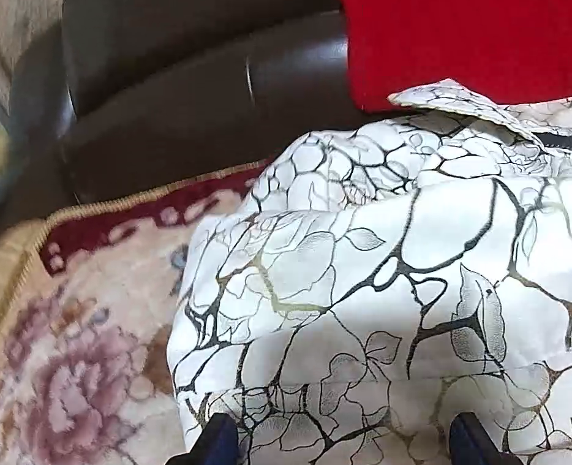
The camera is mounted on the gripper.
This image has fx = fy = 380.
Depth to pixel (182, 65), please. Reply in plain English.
I'd estimate 44.9 cm.
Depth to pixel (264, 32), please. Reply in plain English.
I'd estimate 40.8 cm.
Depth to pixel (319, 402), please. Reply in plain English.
I'd estimate 11.7 cm.
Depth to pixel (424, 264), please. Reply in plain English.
I'd estimate 13.9 cm.
